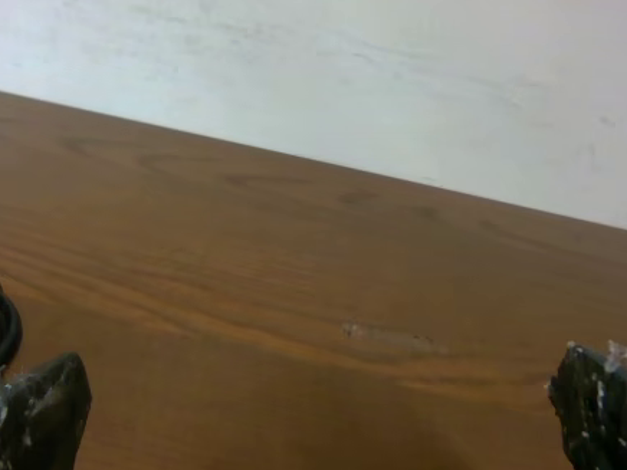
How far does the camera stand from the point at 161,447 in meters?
0.252

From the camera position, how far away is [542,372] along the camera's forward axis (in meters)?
0.353

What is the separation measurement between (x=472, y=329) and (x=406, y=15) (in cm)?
35.4

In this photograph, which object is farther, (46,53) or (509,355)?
(46,53)

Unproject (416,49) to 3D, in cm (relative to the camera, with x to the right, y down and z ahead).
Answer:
(11.9, -21.5, 53.6)

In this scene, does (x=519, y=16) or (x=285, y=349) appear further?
(x=519, y=16)

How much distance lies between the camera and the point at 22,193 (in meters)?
0.427

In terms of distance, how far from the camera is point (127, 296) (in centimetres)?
34.3

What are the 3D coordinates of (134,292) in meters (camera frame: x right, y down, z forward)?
(-0.134, 0.043, 0.348)

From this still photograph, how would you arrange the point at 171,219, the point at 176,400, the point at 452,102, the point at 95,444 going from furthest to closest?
the point at 452,102 > the point at 171,219 > the point at 176,400 > the point at 95,444

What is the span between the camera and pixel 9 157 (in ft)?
1.569

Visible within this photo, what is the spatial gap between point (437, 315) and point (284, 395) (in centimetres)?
15.8

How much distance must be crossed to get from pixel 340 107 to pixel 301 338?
13.36 inches

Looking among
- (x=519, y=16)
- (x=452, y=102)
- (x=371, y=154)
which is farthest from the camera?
(x=371, y=154)

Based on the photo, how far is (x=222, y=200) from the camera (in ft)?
1.583

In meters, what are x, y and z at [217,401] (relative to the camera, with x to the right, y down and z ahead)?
(-0.058, 0.101, 0.283)

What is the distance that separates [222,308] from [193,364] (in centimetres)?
5.6

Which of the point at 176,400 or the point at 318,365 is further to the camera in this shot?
the point at 318,365

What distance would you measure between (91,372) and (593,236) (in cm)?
56.2

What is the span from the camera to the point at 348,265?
16.77 inches

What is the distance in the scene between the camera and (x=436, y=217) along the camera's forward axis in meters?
0.538

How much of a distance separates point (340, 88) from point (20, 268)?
1.291 ft

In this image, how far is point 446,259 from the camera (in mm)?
466
